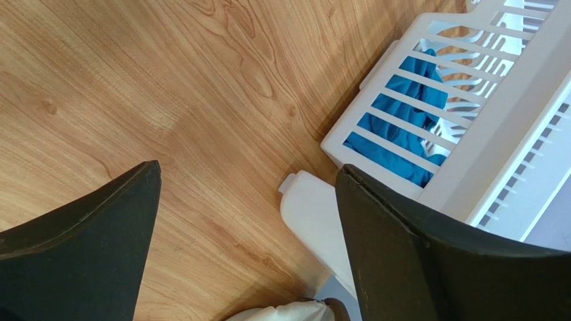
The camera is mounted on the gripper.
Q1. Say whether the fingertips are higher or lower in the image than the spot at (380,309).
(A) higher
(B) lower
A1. A

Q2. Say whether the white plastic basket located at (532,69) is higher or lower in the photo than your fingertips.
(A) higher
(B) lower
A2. A

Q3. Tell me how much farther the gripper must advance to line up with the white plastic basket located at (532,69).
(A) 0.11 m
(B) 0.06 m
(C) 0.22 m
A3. A

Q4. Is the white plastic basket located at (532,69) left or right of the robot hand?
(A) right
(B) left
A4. A

